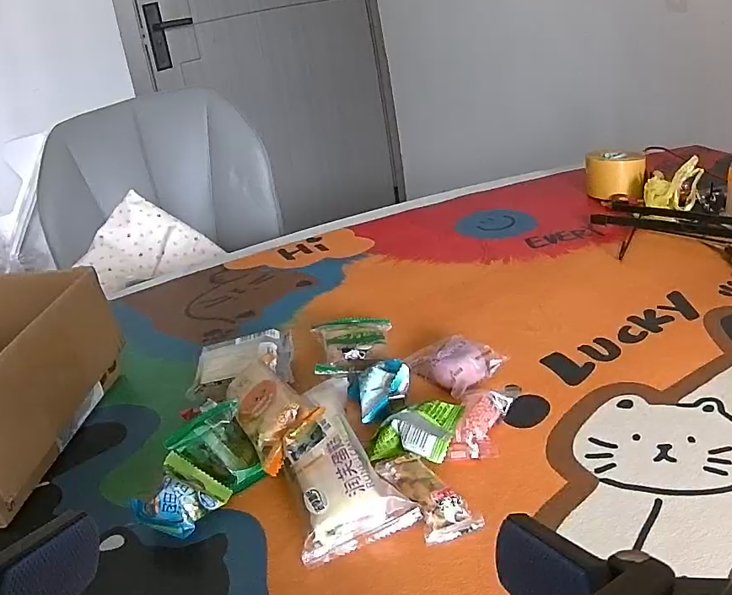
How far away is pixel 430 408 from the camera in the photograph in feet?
1.214

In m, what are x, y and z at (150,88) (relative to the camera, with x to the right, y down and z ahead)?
(-0.672, -0.689, 1.878)

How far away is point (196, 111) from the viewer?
1.207m

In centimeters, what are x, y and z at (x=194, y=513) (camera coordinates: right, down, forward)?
(-9.6, 12.2, 33.4)

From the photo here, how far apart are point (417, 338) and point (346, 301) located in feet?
0.329

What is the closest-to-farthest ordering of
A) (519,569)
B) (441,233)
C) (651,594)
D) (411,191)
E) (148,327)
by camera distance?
(651,594)
(519,569)
(148,327)
(441,233)
(411,191)

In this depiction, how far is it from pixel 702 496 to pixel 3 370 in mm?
433

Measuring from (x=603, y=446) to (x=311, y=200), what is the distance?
6.444ft

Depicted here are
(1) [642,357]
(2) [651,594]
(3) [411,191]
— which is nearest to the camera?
(2) [651,594]

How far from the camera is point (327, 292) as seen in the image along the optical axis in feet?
1.960

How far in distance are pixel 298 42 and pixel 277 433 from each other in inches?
75.53

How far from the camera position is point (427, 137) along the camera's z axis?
80.66 inches

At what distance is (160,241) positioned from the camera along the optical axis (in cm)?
116.3

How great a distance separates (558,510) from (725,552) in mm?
99

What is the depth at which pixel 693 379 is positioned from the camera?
40.6 cm

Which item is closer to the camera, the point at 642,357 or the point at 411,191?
the point at 642,357

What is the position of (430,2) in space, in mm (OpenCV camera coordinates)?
(209, -879, 1734)

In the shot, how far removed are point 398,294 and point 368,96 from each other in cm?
175.7

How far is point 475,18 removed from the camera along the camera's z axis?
1557 mm

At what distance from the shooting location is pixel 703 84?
964 mm

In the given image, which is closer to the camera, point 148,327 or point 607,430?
point 607,430

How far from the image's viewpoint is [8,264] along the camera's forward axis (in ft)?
5.488

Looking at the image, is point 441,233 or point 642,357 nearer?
point 642,357
